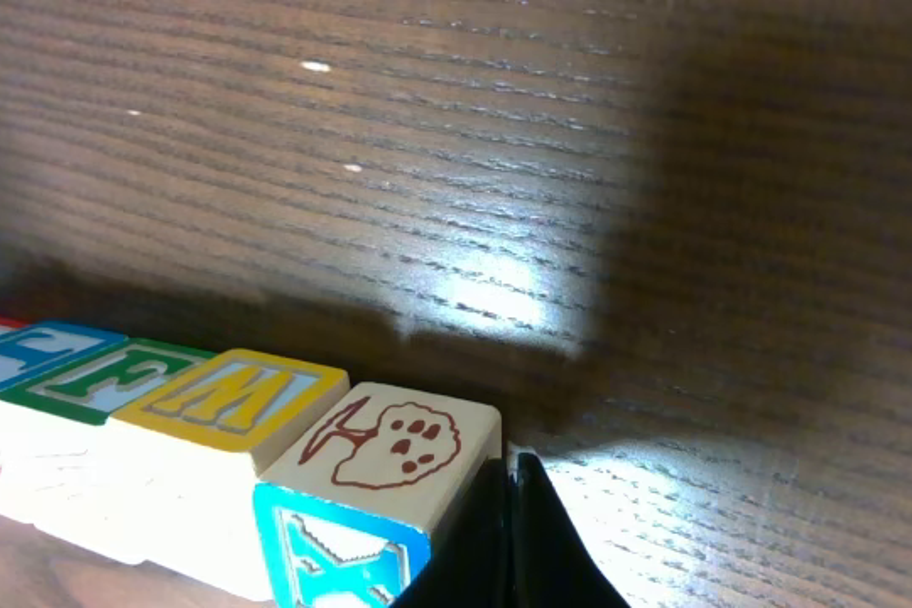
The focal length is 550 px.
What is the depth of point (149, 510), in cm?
9.5
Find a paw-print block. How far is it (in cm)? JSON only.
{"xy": [360, 490], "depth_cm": 8.2}
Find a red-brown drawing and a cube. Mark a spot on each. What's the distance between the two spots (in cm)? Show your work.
Red-brown drawing: pixel (406, 448), depth ≈ 9.0 cm
Cube: pixel (203, 433), depth ≈ 8.8 cm
Difference across the image ≈ 3.3 cm
Depth difference = 9.0 - 8.8 = 0.2 cm
Distance = sqrt(difference across the image^2 + depth difference^2) = sqrt(3.3^2 + 0.2^2) = 3.3 cm
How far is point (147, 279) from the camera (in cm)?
12.1
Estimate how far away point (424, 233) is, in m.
0.096
